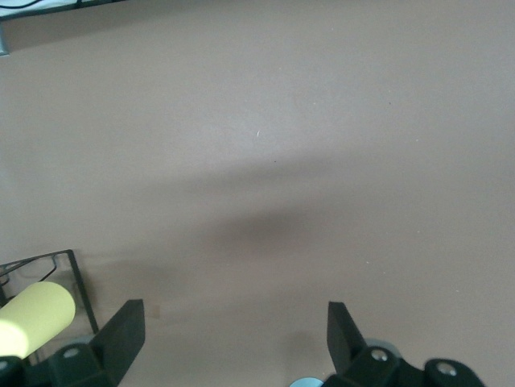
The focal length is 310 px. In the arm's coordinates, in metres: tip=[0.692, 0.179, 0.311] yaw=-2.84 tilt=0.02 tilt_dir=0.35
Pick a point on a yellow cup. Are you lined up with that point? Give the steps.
Yellow cup: pixel (42, 310)
Where the gripper would land: (254, 210)
Error right in the image ~ -0.272 m
Error up in the image ~ -0.112 m
Image right, in the arm's axes = (cos(yaw), sin(yaw)) = (cos(-2.84), sin(-2.84)) = (-0.955, -0.297)
Image up, in the arm's axes = (-sin(yaw), cos(yaw)) = (0.297, -0.955)
Move = error right * image right + error up * image up = -0.272 * (-0.955, -0.297) + (-0.112) * (0.297, -0.955) = (0.226, 0.188) m
New position = tip + move = (0.692, 0.179) + (0.226, 0.188) = (0.918, 0.367) m
Length of the move = sqrt(0.226**2 + 0.188**2) = 0.294 m
Lined up (within 0.02 m)? 0.294 >= 0.02, so no
